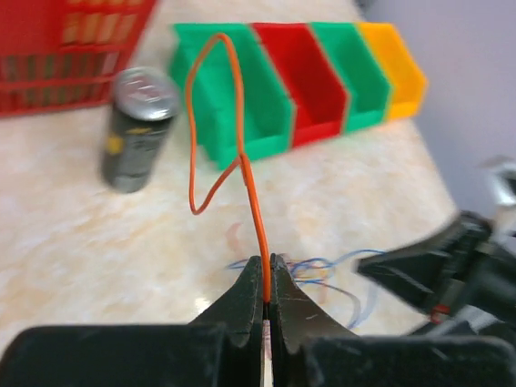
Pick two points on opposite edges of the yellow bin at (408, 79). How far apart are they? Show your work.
True span ~ 18.9 cm
Edge pixels: (382, 23), (411, 115)
Span in the image = sqrt((411 - 382)**2 + (115 - 23)**2) = 96 px
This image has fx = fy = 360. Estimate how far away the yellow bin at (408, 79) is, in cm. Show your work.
Depth = focal length * true span / span in the image = 360 * 18.9 / 96 = 70.9 cm
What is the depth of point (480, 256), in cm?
30.7
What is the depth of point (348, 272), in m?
0.530
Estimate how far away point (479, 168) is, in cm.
73.7
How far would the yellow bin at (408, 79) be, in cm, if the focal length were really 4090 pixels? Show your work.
Depth = focal length * true span / span in the image = 4090 * 18.9 / 96 = 805.2 cm
